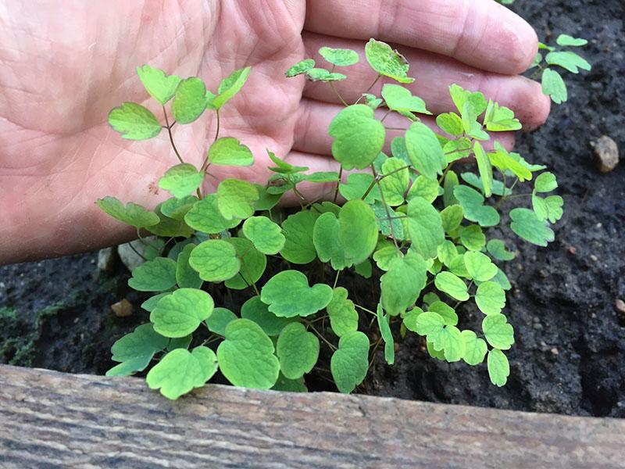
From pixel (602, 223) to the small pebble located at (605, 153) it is 0.033m.
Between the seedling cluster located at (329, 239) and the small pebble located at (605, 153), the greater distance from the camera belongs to the small pebble.
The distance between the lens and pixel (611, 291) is 0.305m.
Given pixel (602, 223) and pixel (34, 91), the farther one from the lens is pixel (602, 223).
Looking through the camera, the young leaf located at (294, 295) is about 0.236m away.
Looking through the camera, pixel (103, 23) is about 0.265m away.
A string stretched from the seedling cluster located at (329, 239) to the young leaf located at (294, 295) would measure 0.020m.
